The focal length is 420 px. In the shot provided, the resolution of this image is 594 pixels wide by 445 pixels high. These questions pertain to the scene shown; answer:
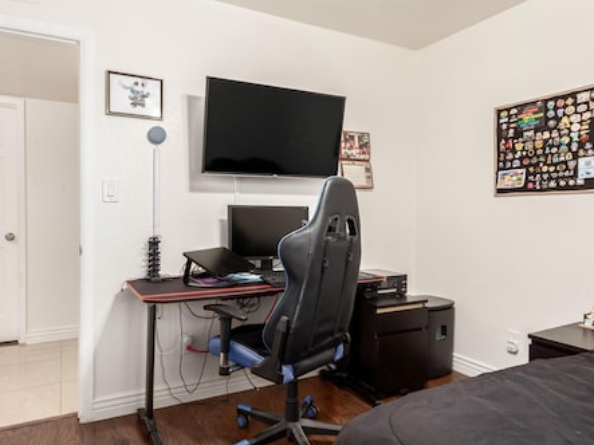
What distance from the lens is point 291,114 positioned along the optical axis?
8.61 ft

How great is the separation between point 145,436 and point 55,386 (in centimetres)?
94

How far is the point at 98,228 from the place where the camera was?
7.20 feet

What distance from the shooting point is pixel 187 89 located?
244 cm

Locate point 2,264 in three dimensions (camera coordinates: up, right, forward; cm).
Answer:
(-36, -252, 335)

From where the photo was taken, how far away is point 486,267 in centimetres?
287

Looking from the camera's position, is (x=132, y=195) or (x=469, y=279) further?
(x=469, y=279)

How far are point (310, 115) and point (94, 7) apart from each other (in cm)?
138

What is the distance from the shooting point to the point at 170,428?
85.1 inches

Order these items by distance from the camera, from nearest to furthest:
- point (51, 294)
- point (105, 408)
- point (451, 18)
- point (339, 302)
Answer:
point (339, 302)
point (105, 408)
point (451, 18)
point (51, 294)

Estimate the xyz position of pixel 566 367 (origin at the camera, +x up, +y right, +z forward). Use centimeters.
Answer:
(-43, 79, 130)

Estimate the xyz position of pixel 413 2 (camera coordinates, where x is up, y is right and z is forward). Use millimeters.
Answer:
(1338, 697, 2579)

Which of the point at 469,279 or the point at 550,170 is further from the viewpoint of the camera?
the point at 469,279

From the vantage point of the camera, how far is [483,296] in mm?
2891

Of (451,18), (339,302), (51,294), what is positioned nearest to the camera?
(339,302)

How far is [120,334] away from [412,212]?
2317 mm

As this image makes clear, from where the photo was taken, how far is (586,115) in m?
2.36

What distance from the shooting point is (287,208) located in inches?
104

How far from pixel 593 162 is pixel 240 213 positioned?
193 cm

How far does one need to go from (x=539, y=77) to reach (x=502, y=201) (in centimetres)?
76

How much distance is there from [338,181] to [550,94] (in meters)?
1.58

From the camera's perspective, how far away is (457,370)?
305 cm

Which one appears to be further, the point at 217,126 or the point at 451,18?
the point at 451,18
